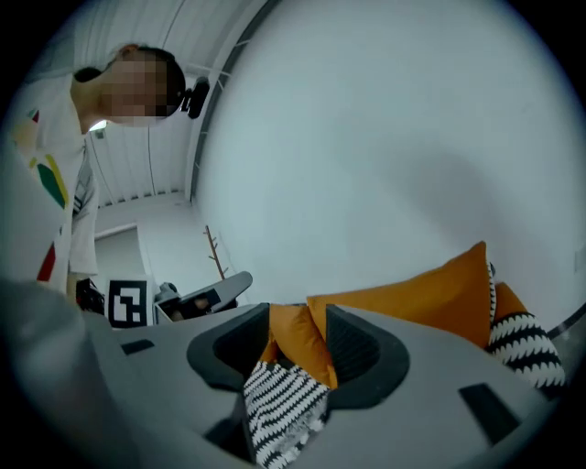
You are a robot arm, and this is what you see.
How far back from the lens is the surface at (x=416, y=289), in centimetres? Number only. 26.8
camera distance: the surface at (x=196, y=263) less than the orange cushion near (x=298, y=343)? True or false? false
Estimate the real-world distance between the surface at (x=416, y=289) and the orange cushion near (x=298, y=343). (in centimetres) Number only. 42.1
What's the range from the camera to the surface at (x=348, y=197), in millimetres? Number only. 475
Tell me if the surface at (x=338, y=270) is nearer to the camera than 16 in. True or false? false
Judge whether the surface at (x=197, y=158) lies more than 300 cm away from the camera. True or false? false
